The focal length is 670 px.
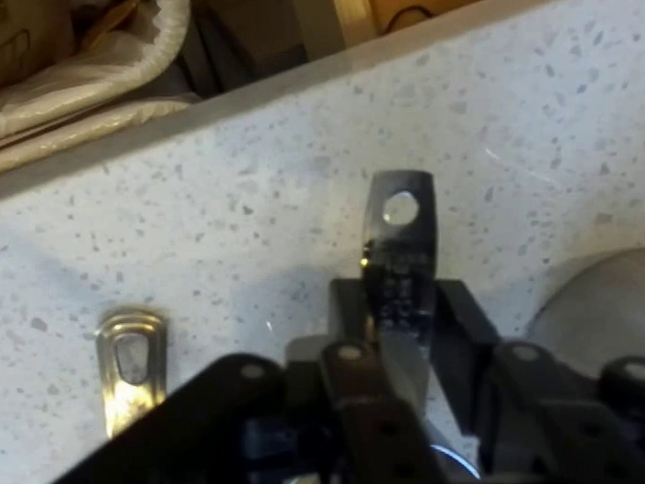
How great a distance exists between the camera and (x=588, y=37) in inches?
7.55

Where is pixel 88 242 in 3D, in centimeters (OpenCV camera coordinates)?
(-6.6, 0.0, 18.3)

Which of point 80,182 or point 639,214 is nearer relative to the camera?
point 80,182

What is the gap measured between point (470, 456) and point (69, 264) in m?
0.154

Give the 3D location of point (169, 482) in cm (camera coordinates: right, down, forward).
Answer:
(-2.1, 3.4, 9.2)

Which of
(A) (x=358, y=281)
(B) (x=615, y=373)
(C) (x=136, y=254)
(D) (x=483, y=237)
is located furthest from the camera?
(D) (x=483, y=237)

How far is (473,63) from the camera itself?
0.188 m

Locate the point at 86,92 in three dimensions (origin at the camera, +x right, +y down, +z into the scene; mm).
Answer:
(-134, -84, 372)

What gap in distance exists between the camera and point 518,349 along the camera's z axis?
0.132 m

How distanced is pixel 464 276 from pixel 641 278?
0.183 ft

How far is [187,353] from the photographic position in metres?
0.203

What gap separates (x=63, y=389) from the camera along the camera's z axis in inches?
7.84

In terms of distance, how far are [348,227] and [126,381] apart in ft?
0.261

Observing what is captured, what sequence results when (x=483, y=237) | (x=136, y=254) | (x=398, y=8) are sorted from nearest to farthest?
(x=136, y=254)
(x=483, y=237)
(x=398, y=8)

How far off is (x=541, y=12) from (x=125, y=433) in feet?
0.502

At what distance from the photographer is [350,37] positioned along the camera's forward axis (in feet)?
0.800

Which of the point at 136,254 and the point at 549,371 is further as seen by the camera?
the point at 136,254

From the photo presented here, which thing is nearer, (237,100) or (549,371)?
(549,371)

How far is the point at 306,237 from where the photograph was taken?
197 mm

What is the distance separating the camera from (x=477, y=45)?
186 mm

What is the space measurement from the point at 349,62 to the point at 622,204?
3.80 inches

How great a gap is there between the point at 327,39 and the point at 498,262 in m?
0.122

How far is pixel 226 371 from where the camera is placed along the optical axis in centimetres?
11.7
